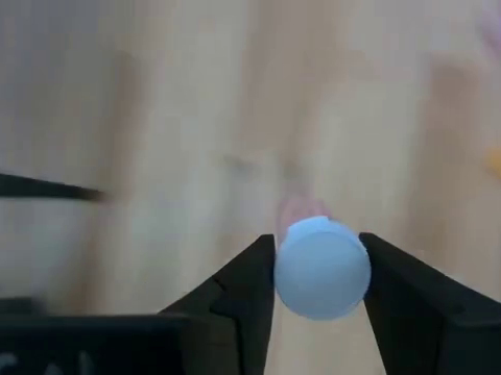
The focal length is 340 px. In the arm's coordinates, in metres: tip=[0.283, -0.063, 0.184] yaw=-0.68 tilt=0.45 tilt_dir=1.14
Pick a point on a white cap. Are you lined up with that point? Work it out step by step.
White cap: pixel (321, 261)
Going straight down, the gripper lands at: (316, 249)
Error right in the image ≈ 0.002 m
Error up in the image ≈ -0.002 m
Image right, in the arm's axes = (cos(yaw), sin(yaw)) = (cos(-0.68), sin(-0.68)) = (0.778, -0.629)
Image up, in the arm's axes = (-sin(yaw), cos(yaw)) = (0.629, 0.778)
Move = error right × image right + error up × image up = 0.002 × (0.778, -0.629) + (-0.002) × (0.629, 0.778) = (0.000, -0.003) m
Goal = tip + move = (0.283, -0.063) + (0.000, -0.003) = (0.283, -0.066) m
Length of the move = √(0.000² + (-0.003)²) = 0.003 m
Lined up (within 0.02 m)? 0.003 < 0.02, so yes
